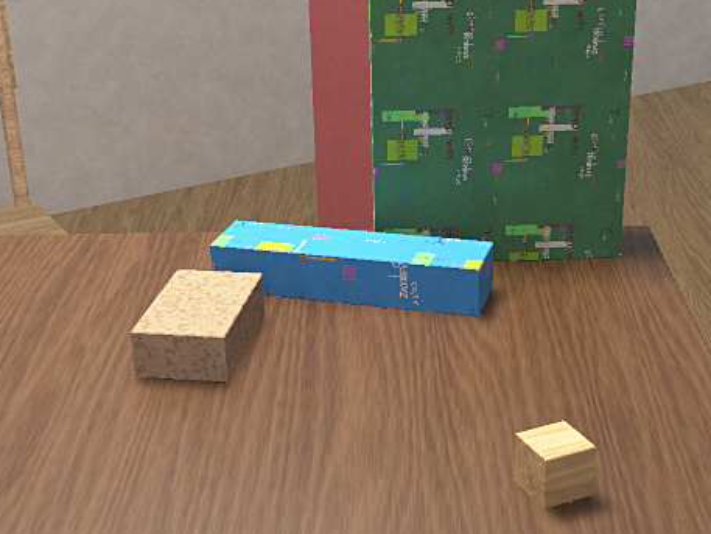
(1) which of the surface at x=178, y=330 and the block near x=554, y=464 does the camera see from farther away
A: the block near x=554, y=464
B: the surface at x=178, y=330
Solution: B: the surface at x=178, y=330
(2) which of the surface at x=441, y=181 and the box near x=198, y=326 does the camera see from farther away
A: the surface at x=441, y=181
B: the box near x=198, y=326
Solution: A: the surface at x=441, y=181
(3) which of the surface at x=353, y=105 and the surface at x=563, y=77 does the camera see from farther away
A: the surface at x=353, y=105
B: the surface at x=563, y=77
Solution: A: the surface at x=353, y=105
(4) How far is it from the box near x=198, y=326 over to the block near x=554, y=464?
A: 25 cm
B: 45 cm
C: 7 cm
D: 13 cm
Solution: A: 25 cm
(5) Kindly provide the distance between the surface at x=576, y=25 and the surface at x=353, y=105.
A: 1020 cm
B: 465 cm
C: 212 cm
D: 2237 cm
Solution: C: 212 cm
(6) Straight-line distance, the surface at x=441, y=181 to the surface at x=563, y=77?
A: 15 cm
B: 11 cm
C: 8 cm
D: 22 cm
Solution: B: 11 cm
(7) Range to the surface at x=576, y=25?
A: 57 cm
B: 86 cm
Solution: B: 86 cm
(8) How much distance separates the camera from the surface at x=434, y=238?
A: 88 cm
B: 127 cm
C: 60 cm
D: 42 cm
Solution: A: 88 cm
